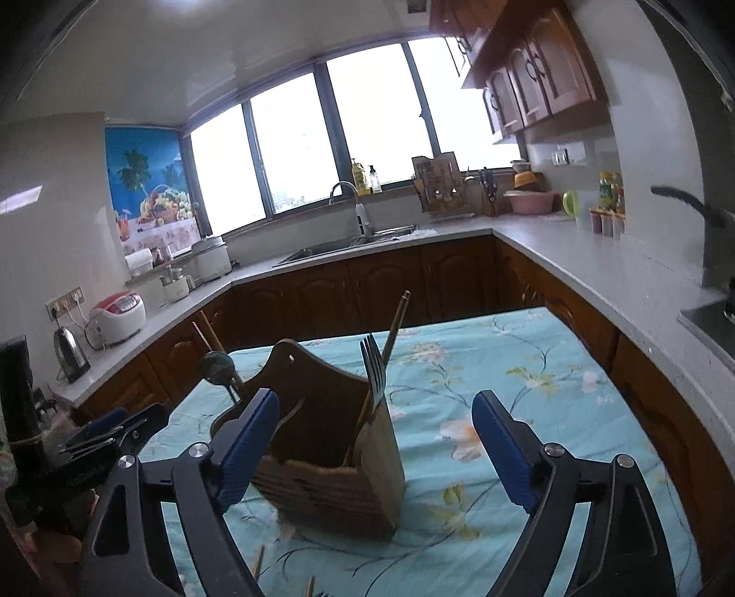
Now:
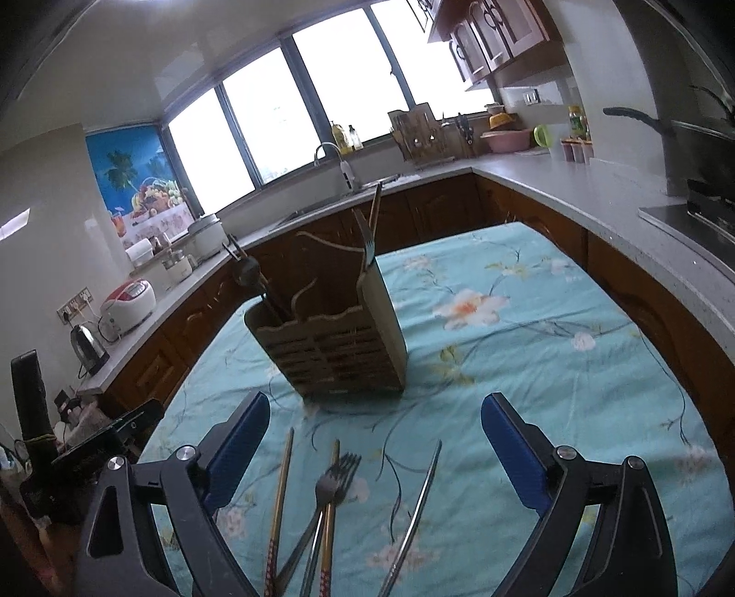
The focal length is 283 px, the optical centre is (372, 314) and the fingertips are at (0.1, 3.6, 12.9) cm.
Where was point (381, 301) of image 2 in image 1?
[384, 447]
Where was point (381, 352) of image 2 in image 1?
[373, 509]
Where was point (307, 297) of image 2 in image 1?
[289, 426]
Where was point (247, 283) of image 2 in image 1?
[216, 382]
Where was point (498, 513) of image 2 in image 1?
out of view
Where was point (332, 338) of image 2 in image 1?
[316, 484]
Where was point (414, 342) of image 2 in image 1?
[414, 470]
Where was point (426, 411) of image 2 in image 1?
[418, 566]
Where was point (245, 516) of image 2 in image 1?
out of view
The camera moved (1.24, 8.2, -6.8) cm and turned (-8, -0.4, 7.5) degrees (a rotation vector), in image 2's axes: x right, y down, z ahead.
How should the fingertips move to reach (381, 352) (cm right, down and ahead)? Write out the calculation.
Match in image 1: (373, 509)
Lens distortion: too large to triangulate
Depth ≈ 26.5 cm
Right of the camera = (x - centre x) · depth / focal length = (381 - 372) · 26.5 / 283 = 0.8 cm
Down from the camera = (y - centre y) · depth / focal length = (352 - 314) · 26.5 / 283 = 3.6 cm
Offset = (right, down, depth) - fingertips = (0.8, 3.6, 26.5) - (0.1, 3.6, 12.9) = (0.7, 0.0, 13.6) cm
Is that point where the fingertips would close? no
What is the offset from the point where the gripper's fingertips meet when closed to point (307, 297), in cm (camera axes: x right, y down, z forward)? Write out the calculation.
Match in image 1: (289, 426)
Lens distortion: too large to triangulate
Depth ≈ 26.9 cm
Right of the camera = (x - centre x) · depth / focal length = (307 - 372) · 26.9 / 283 = -6.2 cm
Down from the camera = (y - centre y) · depth / focal length = (297 - 314) · 26.9 / 283 = -1.6 cm
Offset = (right, down, depth) - fingertips = (-6.2, -1.6, 26.9) - (0.1, 3.6, 12.9) = (-6.3, -5.2, 14.0) cm
Is that point where the fingertips would close? no
